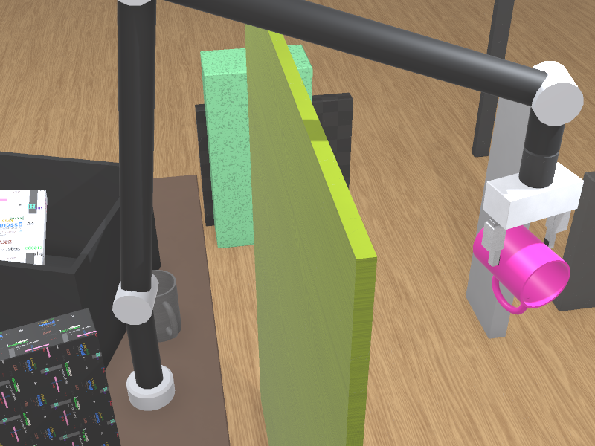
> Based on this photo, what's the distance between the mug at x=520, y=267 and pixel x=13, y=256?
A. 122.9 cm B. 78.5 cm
B
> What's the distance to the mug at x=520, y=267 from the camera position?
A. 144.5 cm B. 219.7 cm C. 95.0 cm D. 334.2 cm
C
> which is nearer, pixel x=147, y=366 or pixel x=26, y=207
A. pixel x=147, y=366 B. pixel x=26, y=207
A
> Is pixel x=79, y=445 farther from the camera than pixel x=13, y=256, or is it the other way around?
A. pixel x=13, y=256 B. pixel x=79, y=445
A
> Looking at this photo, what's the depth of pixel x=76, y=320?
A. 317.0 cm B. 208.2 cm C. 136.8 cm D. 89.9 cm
D
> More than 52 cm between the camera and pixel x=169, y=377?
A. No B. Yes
B
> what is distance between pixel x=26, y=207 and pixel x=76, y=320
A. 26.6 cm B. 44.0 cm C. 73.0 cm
B
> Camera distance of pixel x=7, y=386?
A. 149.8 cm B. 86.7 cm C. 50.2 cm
B
